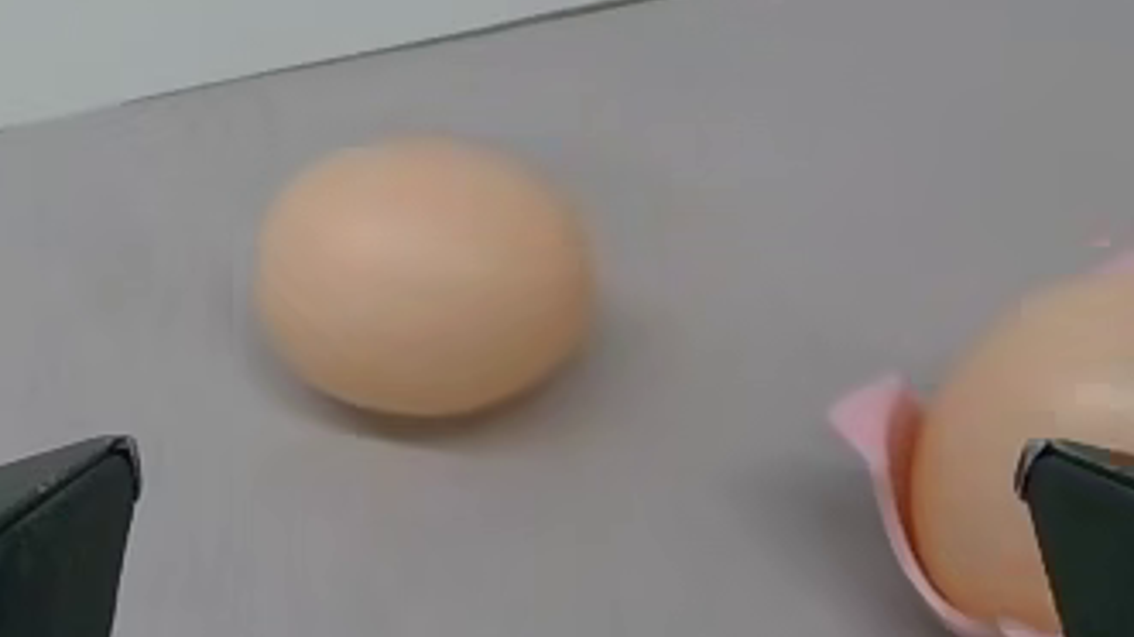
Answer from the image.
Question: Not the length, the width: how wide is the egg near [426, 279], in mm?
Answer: approximately 50 mm

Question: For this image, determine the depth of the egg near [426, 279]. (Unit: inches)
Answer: approximately 7.5 in

